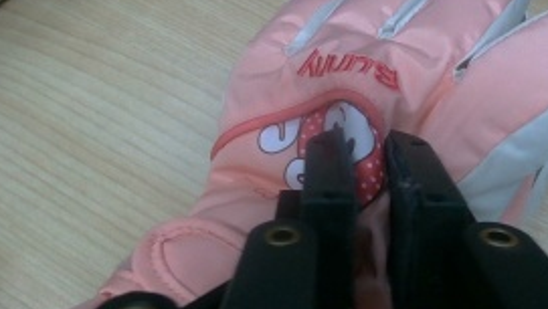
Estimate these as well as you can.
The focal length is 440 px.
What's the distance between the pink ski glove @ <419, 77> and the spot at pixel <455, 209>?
2.1 inches

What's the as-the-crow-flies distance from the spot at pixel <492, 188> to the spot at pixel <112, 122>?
6.3 inches

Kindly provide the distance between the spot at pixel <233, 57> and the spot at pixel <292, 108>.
3.9 inches

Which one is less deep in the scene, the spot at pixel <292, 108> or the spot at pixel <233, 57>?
the spot at pixel <292, 108>

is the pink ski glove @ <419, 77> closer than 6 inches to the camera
yes

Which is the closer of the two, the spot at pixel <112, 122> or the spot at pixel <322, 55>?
the spot at pixel <322, 55>

